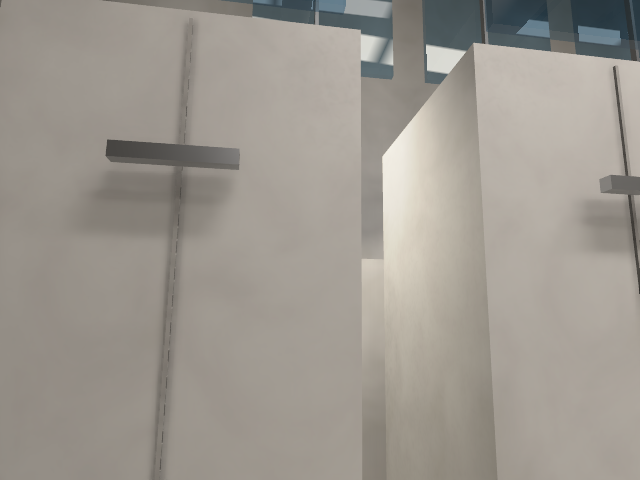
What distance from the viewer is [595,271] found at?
49.56 inches

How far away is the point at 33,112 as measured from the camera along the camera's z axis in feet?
3.603

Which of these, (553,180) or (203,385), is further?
(553,180)

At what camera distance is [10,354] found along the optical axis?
0.995 metres

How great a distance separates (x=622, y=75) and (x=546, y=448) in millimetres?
1154

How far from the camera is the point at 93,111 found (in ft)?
3.680

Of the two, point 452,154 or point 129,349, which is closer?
point 129,349

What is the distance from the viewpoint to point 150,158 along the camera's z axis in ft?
3.353

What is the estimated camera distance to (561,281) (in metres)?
1.237

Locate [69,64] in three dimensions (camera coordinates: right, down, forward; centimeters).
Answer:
(-64.4, -45.1, 113.4)

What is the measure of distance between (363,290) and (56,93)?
164.9 centimetres

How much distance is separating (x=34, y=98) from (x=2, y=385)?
2.263 ft

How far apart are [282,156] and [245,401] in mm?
626

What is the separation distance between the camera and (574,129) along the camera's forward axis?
1.334 m

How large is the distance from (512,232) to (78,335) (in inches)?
45.26

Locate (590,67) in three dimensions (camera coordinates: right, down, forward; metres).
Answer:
(0.849, -0.542, 1.384)

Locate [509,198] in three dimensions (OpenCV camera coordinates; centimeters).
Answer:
(54.1, -11.8, 125.8)

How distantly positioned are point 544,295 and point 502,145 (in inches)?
17.46

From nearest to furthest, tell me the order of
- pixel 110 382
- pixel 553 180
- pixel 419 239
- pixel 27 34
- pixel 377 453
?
pixel 110 382 → pixel 27 34 → pixel 553 180 → pixel 419 239 → pixel 377 453

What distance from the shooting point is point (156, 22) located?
1190mm

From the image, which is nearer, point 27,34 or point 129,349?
point 129,349

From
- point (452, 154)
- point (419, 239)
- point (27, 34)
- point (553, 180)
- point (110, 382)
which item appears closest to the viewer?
point (110, 382)

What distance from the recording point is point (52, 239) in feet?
3.452
